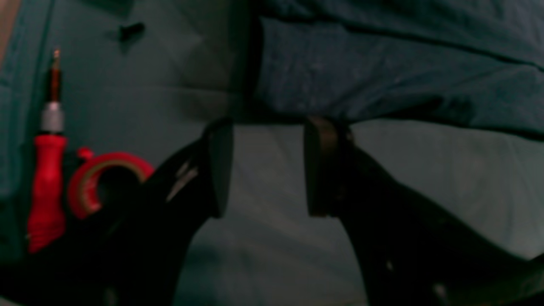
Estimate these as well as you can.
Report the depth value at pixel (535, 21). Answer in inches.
~12.0 inches
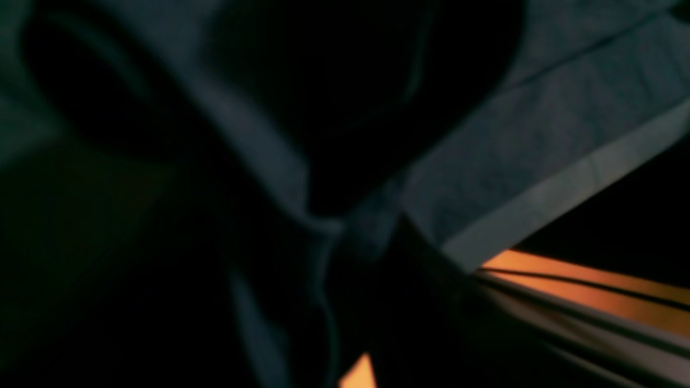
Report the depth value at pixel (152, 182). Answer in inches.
~5.2 inches
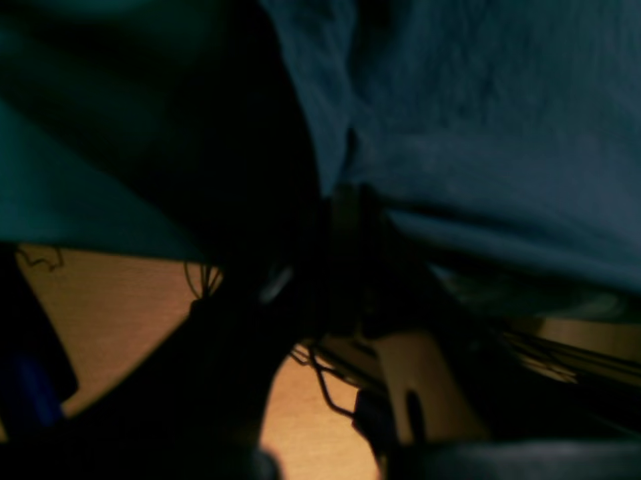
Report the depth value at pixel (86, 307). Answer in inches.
~30.6 inches
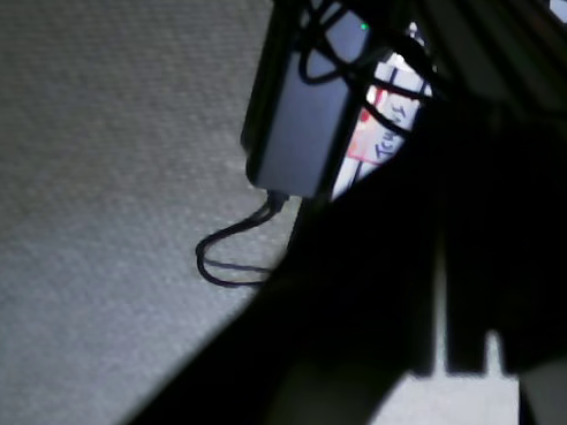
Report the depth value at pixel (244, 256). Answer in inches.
~30.7 inches
